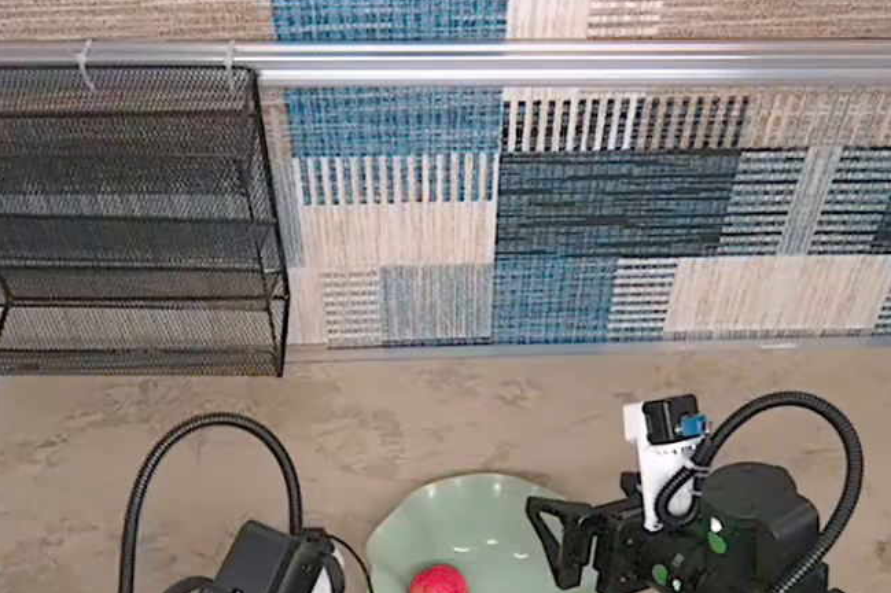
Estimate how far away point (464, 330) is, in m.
1.259
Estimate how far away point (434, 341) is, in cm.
126.3
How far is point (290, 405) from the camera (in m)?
1.188
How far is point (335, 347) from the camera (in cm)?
126.2
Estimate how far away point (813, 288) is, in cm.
122.0
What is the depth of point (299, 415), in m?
1.186
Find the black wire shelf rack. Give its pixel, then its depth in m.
(76, 221), 1.129 m
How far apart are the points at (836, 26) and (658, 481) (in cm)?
52.7
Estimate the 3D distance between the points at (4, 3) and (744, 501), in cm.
76.9
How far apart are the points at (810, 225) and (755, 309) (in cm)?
12.3
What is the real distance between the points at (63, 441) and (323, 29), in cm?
52.6
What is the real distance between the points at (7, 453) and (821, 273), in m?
0.947
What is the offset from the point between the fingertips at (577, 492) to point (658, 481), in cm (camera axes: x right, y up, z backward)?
4.1, 1.2, 10.6
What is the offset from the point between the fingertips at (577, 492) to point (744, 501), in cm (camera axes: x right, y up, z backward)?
7.3, 0.1, 19.8
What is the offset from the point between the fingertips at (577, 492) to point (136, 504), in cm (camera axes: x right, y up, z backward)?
-32.2, -0.4, 11.5
